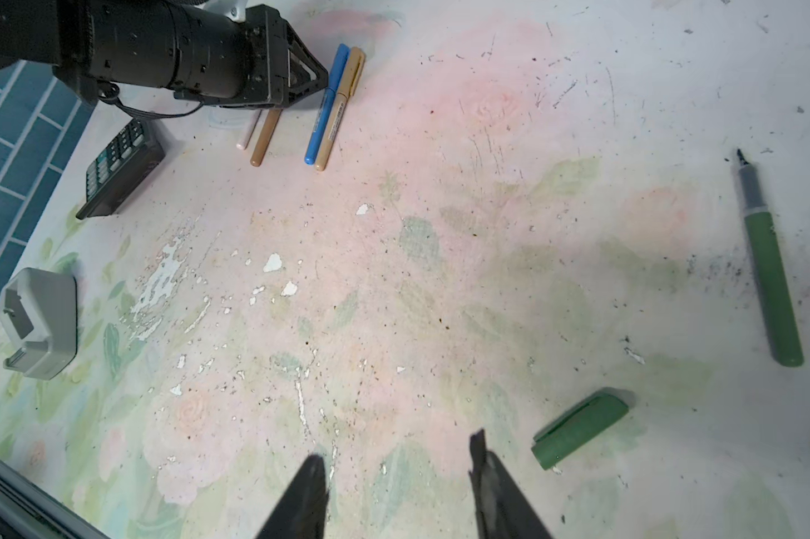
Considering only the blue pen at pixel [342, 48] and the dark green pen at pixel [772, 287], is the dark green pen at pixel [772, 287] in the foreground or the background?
the foreground
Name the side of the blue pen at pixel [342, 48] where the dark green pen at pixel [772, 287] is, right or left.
right
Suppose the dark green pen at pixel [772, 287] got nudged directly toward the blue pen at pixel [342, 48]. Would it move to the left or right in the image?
left
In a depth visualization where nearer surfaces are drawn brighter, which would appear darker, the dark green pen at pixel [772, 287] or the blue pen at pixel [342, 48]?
the blue pen
